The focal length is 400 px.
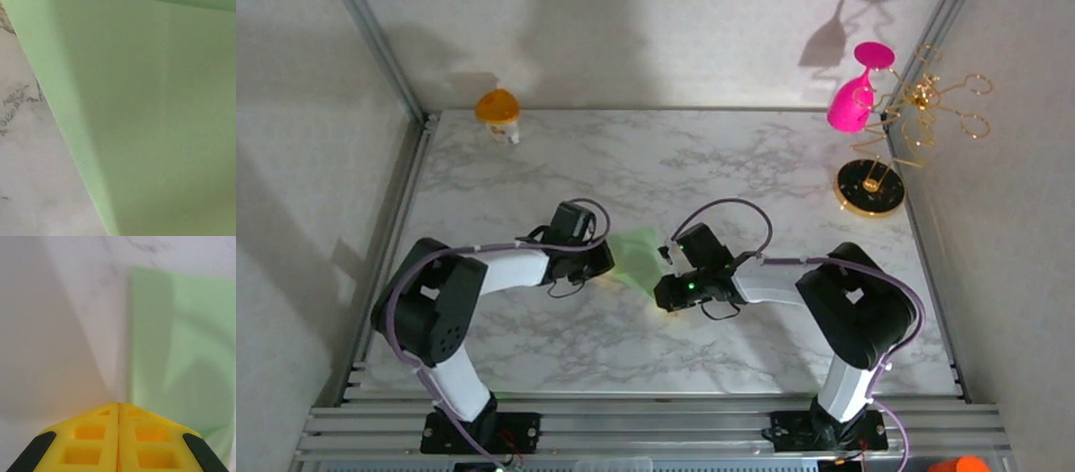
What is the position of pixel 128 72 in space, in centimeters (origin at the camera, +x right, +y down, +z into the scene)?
(0.3, -1.1, 9.6)

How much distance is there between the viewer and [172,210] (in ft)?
0.288

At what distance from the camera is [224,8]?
0.082 metres

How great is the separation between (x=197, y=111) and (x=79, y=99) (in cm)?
3.5

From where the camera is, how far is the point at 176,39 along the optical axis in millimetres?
88

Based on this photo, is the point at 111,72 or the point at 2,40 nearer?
the point at 111,72

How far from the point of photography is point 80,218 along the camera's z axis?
10.7cm

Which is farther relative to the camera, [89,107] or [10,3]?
[10,3]

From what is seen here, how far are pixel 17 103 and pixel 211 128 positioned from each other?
0.065 m

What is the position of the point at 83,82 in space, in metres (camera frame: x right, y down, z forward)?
(-0.009, -0.009, 0.106)

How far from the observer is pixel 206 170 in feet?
0.270

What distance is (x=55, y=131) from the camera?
0.115 metres

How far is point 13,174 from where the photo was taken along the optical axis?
0.125 metres

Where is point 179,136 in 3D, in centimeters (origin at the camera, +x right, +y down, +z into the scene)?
(1.3, 0.4, 8.6)

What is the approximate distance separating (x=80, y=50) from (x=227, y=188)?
0.171 feet

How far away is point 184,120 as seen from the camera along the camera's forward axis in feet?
0.281

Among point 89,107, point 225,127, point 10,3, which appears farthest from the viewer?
point 10,3

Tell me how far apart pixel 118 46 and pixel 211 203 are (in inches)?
1.70

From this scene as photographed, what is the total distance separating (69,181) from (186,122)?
0.135ft

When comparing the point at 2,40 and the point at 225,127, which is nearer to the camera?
the point at 225,127

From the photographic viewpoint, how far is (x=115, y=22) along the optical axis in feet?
0.327

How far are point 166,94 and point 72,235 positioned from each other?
4.8 cm

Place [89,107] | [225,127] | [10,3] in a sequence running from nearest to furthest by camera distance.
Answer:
[225,127] < [89,107] < [10,3]
